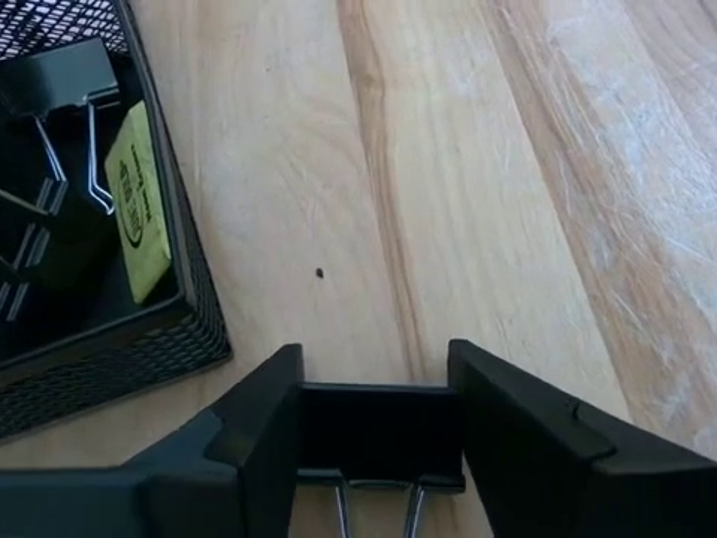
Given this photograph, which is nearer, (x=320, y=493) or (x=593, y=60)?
(x=320, y=493)

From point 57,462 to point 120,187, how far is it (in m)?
0.064

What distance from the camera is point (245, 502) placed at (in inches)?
2.36

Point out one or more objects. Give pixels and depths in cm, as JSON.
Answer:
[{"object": "black binder clip", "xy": [380, 438], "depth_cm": 9.7}]

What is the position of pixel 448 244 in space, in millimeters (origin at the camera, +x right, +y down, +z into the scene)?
(22, -6, 123)

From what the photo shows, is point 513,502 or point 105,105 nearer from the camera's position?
point 513,502

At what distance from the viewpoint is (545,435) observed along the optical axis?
67 mm

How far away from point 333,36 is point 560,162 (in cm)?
7.7

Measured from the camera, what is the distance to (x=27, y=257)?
10.7cm

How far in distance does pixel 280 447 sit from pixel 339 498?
0.098 feet

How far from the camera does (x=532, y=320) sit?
11.6 centimetres

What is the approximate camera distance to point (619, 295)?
12.0cm

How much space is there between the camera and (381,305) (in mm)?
116

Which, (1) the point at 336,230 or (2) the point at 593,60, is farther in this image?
(2) the point at 593,60

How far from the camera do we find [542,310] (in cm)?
11.7

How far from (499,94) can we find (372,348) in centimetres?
8.4

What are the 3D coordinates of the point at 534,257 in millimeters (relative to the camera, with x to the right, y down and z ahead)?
(43, -3, 123)

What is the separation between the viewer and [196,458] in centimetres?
5.8
